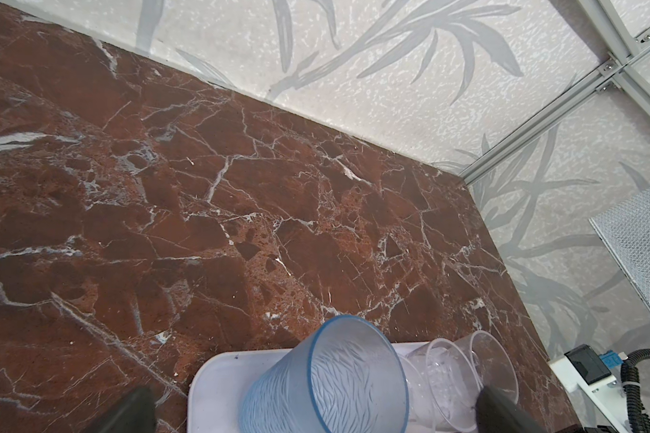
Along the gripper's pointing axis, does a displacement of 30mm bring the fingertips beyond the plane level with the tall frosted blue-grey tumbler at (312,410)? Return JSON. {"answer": false}
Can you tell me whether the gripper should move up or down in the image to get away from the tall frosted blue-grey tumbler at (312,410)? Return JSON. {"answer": "up"}
